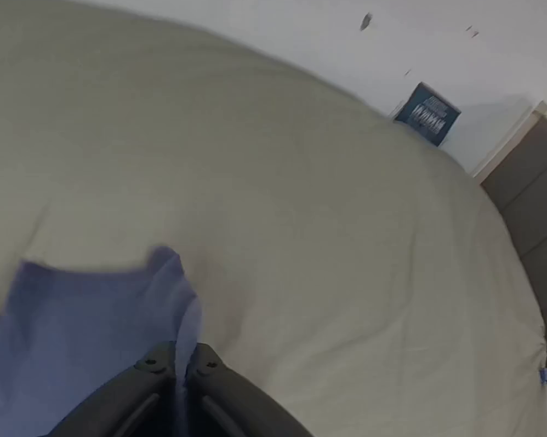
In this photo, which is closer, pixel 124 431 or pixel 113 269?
pixel 124 431

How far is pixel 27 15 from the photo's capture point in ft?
1.420

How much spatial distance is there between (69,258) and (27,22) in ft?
1.895

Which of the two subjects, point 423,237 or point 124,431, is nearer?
point 124,431

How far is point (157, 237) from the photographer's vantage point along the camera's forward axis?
0.958ft

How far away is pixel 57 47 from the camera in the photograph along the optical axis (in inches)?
15.69

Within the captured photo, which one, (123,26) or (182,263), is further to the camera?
(123,26)

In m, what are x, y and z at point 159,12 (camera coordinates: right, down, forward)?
(-0.265, -0.545, 0.661)

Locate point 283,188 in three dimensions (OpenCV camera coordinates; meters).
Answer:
(0.013, -0.039, 0.414)

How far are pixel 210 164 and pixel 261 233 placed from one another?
0.111m

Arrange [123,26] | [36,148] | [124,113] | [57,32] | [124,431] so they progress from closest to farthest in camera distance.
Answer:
[124,431]
[36,148]
[124,113]
[57,32]
[123,26]

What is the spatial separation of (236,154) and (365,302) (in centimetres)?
25.3

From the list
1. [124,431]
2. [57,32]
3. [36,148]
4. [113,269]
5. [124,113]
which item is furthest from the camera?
[57,32]

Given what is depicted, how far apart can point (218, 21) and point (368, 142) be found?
1.561 ft

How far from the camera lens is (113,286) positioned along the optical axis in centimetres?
24.0

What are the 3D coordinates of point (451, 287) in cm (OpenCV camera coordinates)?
(29.8, 10.9, 46.3)

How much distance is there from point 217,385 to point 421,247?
0.481 metres

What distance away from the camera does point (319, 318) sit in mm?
327

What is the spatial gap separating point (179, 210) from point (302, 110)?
356 millimetres

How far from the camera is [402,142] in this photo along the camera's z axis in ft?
2.347

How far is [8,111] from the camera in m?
0.283

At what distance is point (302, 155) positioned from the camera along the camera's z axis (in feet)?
1.577

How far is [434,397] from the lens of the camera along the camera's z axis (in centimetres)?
33.5
